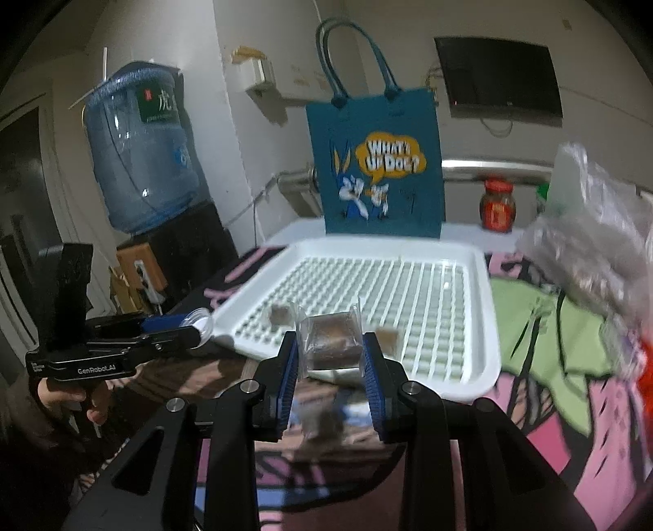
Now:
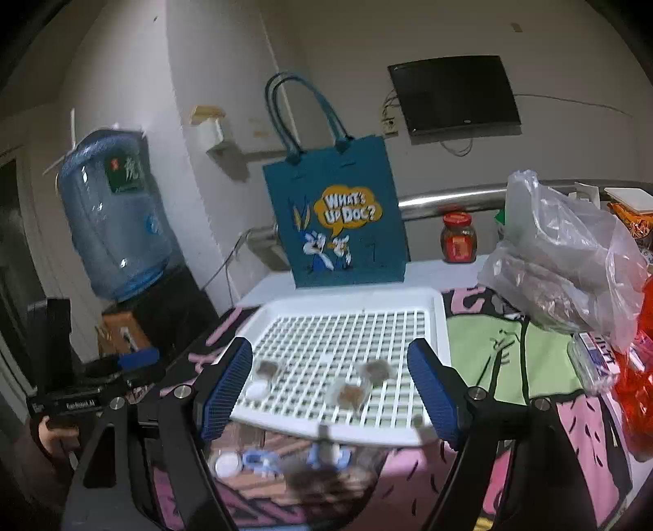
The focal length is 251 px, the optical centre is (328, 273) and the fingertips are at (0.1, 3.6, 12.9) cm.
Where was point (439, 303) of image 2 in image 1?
[480, 260]
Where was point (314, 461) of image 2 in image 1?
[338, 412]
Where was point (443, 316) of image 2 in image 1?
[484, 273]
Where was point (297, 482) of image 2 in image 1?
[316, 435]
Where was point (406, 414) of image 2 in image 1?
[445, 367]
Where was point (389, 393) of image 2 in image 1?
[427, 343]
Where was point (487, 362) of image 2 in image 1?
[524, 327]
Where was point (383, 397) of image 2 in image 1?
[420, 346]
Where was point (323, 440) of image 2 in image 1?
[352, 388]
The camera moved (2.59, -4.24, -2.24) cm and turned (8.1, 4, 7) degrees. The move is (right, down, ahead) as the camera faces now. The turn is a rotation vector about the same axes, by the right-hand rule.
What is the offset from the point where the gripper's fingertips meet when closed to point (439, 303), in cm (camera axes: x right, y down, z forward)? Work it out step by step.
Same point in image 1: (480, 260)
Lens distortion: too large to triangulate
Depth by eye ≈ 33.7 cm
Right of the camera ≈ 16.2 cm
Down from the camera ≈ 4.3 cm
From the fingertips = (right, down, depth) - fingertips = (16.2, 4.3, 33.7) - (0.1, 3.6, 12.9) = (16.1, 0.7, 20.8) cm
Is that point where the fingertips would close? no
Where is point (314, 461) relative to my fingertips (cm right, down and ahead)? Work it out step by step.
Same point in image 1: (338, 412)
Lens distortion: too large to triangulate
Depth by eye ≈ 18.8 cm
Right of the camera ≈ -1.3 cm
Down from the camera ≈ 17.7 cm
From the fingertips = (right, down, depth) - fingertips = (-1.3, 17.7, 18.8) - (0.1, 3.6, 12.9) = (-1.4, 14.1, 5.9) cm
Is that point where the fingertips would close? no
